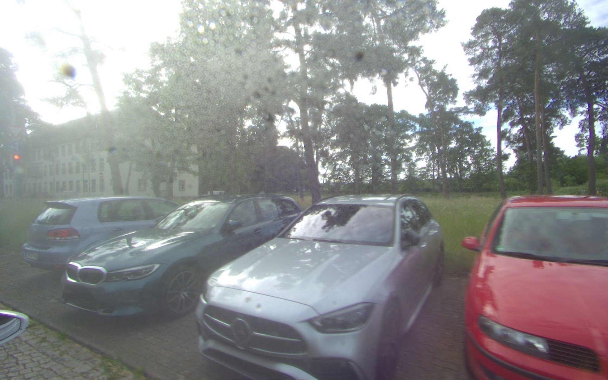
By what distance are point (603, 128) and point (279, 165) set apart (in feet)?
144

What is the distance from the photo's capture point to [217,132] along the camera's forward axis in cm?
931

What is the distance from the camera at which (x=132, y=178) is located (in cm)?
5470

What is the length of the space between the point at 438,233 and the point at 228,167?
2427cm

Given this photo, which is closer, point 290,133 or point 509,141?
point 290,133

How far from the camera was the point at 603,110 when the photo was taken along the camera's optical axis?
118ft

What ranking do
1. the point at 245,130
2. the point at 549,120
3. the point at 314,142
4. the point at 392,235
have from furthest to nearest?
the point at 549,120
the point at 245,130
the point at 314,142
the point at 392,235

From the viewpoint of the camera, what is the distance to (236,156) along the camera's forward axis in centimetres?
2494

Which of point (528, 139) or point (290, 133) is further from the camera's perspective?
point (528, 139)

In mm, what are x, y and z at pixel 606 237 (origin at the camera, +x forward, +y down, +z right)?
(3859, 505, 3750)

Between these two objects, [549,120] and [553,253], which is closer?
[553,253]

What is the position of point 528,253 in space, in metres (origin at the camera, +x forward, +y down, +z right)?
(3.72, 0.67, 2.68)

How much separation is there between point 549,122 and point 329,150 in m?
39.7

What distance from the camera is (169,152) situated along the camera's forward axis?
31.2 m

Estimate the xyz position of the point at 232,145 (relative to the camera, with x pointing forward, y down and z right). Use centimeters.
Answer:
(2482, -388, -575)

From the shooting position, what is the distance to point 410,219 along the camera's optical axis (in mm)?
3996

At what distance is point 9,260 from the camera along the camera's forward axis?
6.73 meters

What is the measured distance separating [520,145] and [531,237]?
52660mm

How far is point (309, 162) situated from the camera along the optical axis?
40.3 feet

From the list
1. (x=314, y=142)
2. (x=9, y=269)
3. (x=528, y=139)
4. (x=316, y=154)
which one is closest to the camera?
(x=9, y=269)

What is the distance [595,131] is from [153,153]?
4668 centimetres

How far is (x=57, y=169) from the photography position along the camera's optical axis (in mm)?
64961

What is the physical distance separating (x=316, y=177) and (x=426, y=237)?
10.9 metres
